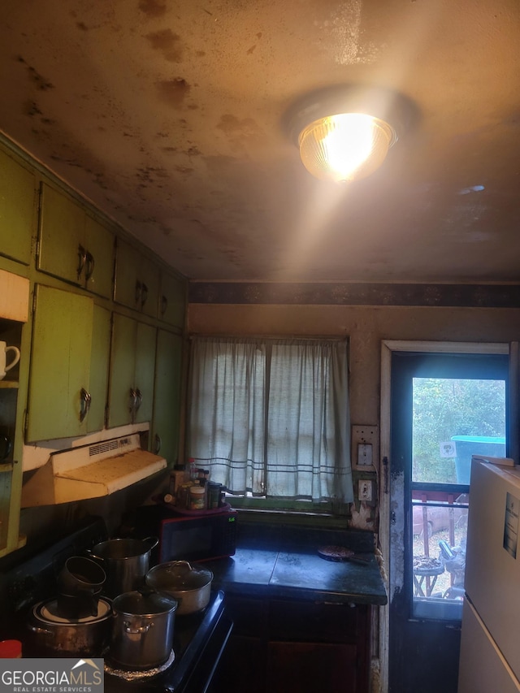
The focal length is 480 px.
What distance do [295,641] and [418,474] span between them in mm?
1247

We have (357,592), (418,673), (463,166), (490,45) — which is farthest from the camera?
(418,673)

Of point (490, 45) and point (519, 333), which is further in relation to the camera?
point (519, 333)

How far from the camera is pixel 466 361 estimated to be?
303 centimetres

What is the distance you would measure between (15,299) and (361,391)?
219 centimetres

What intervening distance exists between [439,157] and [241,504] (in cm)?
242

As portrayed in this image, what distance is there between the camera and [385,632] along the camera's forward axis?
9.46ft

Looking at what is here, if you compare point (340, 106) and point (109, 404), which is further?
point (109, 404)

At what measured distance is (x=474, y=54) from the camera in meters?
0.99

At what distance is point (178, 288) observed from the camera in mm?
3070

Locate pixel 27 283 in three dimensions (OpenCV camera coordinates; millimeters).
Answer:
(-724, -195, 1481)

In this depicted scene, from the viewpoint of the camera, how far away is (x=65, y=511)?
223 centimetres

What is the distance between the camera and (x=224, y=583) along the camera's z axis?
7.93 ft

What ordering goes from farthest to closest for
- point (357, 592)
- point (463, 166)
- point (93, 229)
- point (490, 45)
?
1. point (357, 592)
2. point (93, 229)
3. point (463, 166)
4. point (490, 45)

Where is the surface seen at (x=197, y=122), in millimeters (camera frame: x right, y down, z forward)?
(-170, -607, 1288)

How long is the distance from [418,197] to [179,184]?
86 cm

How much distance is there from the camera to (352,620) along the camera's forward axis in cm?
241

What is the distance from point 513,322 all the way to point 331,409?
1.26 m

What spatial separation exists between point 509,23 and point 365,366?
2.30 metres

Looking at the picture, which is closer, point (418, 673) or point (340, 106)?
point (340, 106)

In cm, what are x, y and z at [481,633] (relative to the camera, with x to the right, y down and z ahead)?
(97, 125, 208)

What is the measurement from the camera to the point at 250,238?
2293mm

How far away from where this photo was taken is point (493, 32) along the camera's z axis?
93 cm
